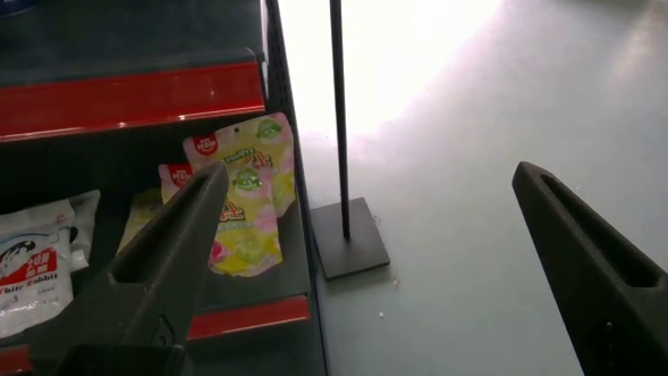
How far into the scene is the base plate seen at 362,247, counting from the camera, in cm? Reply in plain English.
Seen from the camera, the base plate seen at 362,247 lies at a depth of 119.6 centimeters.
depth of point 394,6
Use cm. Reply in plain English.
Point 394,6 sits 218.9 centimeters from the camera.
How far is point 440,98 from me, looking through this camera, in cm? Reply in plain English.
Along the camera's viewing axis, point 440,98 is 168.2 centimeters out.
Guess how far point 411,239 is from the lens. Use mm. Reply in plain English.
Seen from the camera, point 411,239 lies at a depth of 1247 millimeters.
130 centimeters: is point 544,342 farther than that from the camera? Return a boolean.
false
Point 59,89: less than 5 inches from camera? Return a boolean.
false
